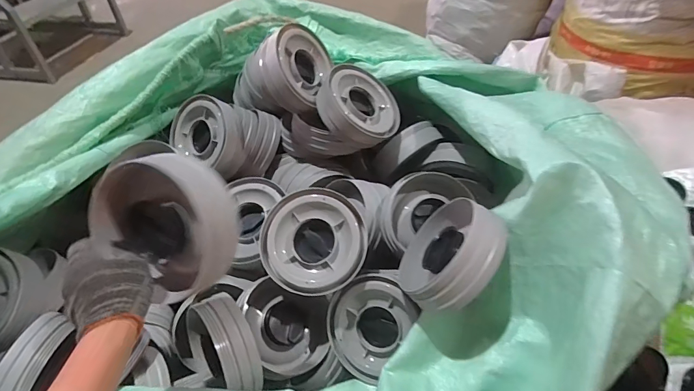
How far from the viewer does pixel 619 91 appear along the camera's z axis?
4.010 feet

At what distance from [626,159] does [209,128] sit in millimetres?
708

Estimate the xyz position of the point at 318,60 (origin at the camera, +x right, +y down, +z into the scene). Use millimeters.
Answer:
(-55, -254, 759)

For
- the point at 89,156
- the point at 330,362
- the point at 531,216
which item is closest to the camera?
the point at 531,216

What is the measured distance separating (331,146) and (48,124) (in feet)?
1.731

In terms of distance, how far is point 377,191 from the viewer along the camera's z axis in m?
0.715

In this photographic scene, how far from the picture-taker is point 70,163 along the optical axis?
2.244ft

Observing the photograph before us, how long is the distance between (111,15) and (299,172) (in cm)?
211.5

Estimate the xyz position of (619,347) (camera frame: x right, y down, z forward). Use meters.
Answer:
(0.291, 0.162, 0.431)

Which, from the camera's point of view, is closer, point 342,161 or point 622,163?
point 622,163

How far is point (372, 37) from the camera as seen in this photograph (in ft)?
3.390

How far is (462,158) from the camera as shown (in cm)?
74.8

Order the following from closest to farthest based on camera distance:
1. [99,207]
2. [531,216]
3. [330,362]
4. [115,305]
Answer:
[115,305] < [99,207] < [531,216] < [330,362]

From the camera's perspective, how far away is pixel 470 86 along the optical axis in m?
0.810

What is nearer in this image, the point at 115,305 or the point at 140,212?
the point at 115,305

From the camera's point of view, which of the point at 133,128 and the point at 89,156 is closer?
the point at 89,156

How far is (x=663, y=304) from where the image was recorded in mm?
437

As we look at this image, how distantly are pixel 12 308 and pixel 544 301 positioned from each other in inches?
29.10

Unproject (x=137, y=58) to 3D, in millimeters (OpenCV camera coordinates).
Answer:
(-441, -286, 846)

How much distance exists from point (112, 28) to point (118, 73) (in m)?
1.848

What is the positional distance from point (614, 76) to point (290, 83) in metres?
1.062

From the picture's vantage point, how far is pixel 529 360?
1.659 ft

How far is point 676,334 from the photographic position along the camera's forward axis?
71.1 centimetres
